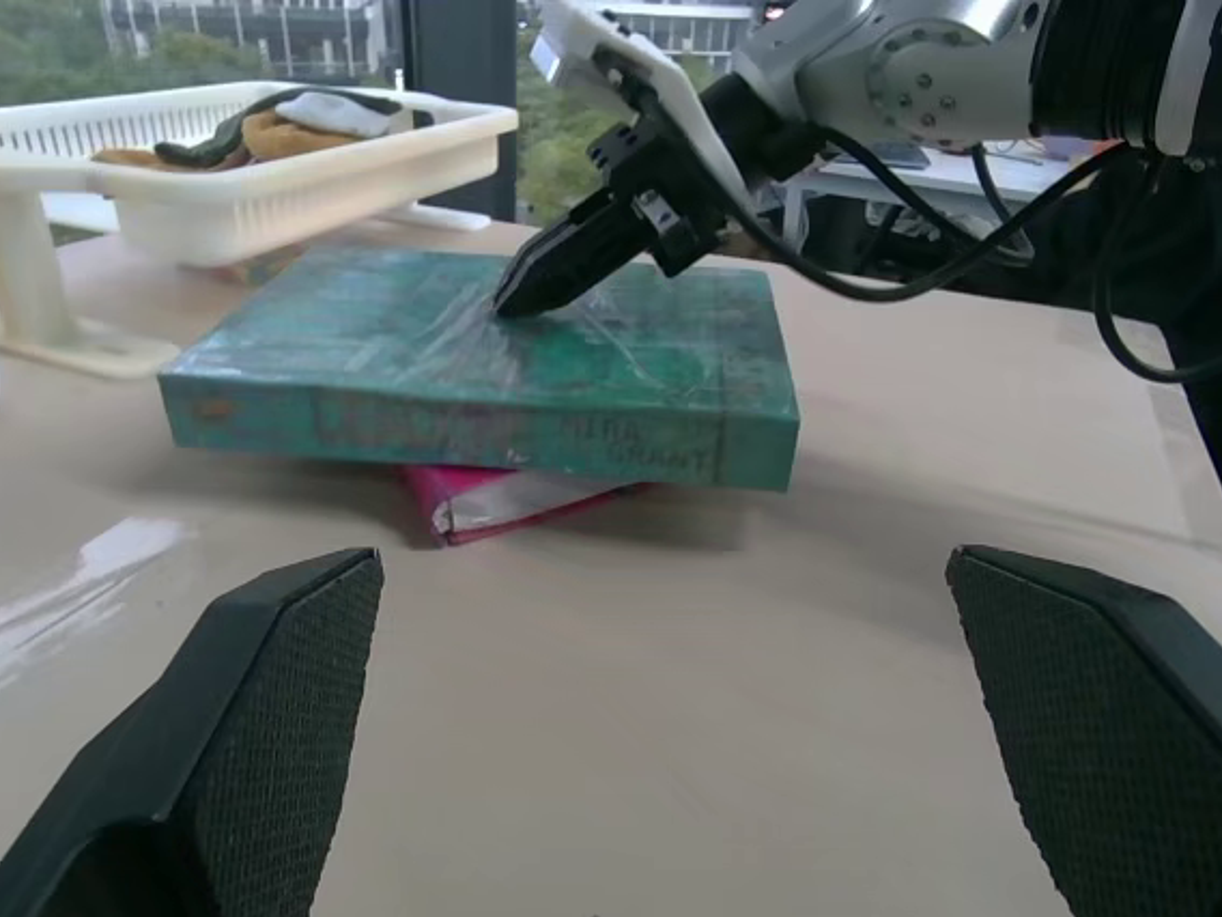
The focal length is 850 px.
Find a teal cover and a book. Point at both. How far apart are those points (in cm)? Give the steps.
Teal cover: at (373, 356), depth ≈ 32.8 cm
Book: at (467, 504), depth ≈ 31.0 cm
Offset across the image ≈ 7.0 cm
Depth offset = 32.8 - 31.0 = 1.8 cm
Straight-line distance = √(offset across the image² + depth offset²) = √(7.0² + 1.8²) = 7.2 cm
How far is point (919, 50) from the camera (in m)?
0.29
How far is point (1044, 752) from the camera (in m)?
0.08
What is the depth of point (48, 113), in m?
0.51
